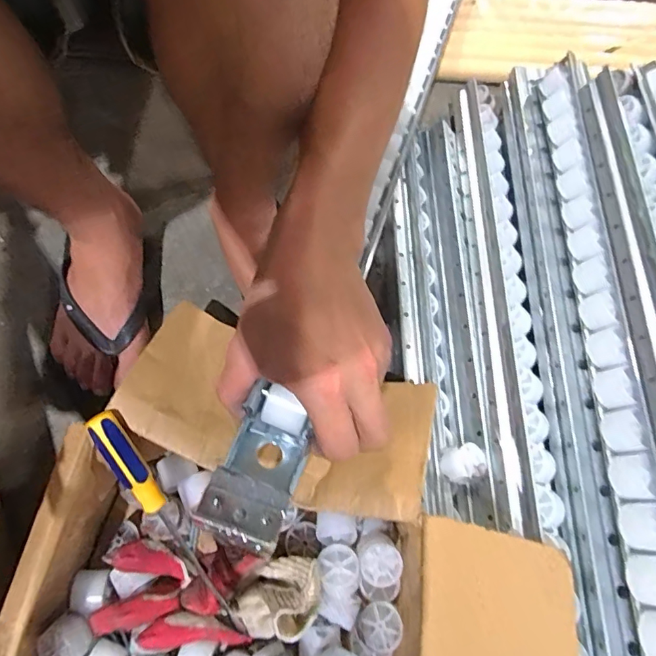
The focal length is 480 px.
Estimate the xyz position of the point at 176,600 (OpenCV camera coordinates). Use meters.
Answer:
(-0.126, 0.226, 0.390)

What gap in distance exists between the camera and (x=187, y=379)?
402 mm

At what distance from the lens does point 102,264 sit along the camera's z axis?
452mm

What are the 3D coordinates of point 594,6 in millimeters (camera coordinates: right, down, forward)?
(417, -505, 769)

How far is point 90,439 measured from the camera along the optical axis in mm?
348

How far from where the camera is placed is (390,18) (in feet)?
0.945

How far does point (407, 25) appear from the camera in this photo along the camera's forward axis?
0.296 metres

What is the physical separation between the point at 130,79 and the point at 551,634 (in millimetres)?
739

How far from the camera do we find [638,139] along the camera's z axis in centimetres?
45.7

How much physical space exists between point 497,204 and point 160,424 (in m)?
0.426

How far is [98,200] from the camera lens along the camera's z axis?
1.369 feet

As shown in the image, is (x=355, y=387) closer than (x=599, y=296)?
Yes

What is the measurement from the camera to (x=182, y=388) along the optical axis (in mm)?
395

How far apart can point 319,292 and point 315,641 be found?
301 millimetres

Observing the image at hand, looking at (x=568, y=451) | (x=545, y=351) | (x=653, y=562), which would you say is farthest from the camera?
(x=545, y=351)

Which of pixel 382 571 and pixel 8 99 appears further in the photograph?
pixel 382 571

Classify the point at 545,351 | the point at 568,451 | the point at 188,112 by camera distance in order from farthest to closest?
the point at 545,351 > the point at 568,451 > the point at 188,112

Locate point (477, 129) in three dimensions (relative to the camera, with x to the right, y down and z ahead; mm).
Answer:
(183, -244, 595)

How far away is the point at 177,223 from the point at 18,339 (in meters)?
0.216

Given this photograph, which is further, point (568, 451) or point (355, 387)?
point (568, 451)

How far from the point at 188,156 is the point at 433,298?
36.2 cm

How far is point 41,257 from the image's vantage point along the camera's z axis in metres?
0.532

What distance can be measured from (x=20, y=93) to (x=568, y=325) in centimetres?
46.9
